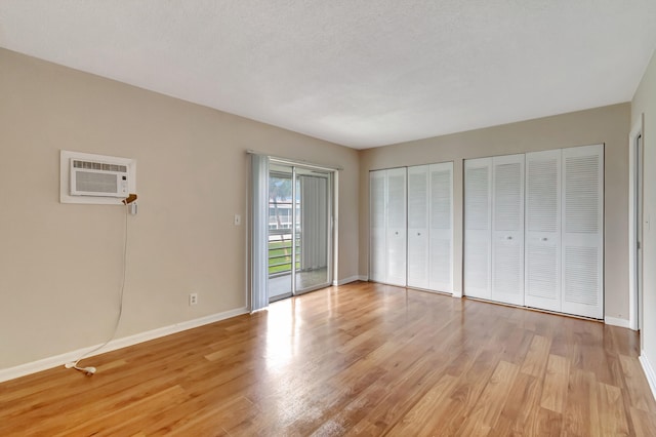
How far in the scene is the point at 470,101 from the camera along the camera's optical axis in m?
3.36

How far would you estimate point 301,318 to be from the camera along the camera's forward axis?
3.78m

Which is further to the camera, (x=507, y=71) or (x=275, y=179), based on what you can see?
(x=275, y=179)

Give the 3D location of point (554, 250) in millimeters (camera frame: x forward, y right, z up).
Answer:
(3918, 2810, -401)

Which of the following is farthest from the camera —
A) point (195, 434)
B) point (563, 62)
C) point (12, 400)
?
point (563, 62)

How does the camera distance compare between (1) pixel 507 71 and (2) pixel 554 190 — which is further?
(2) pixel 554 190

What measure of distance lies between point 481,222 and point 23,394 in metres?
5.03

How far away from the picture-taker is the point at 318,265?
5.34 meters

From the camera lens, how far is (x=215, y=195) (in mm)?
3670

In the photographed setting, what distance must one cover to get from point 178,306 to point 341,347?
1.79 m

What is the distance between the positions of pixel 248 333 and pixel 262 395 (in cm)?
118

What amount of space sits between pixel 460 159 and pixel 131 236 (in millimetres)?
4310

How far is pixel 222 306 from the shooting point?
376cm

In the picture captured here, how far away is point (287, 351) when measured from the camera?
2.87 meters

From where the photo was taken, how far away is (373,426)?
6.10ft

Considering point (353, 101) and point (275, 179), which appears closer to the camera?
point (353, 101)

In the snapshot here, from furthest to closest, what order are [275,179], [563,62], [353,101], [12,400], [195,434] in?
[275,179] > [353,101] > [563,62] > [12,400] > [195,434]

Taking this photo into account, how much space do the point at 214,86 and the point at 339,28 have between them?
1501 mm

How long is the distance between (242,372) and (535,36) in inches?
127

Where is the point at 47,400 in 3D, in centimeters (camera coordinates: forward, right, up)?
(211, -188, -122)

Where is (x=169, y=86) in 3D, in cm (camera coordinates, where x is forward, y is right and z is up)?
(303, -152, 127)

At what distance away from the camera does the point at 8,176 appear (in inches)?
93.5

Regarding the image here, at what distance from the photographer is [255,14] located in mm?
1933
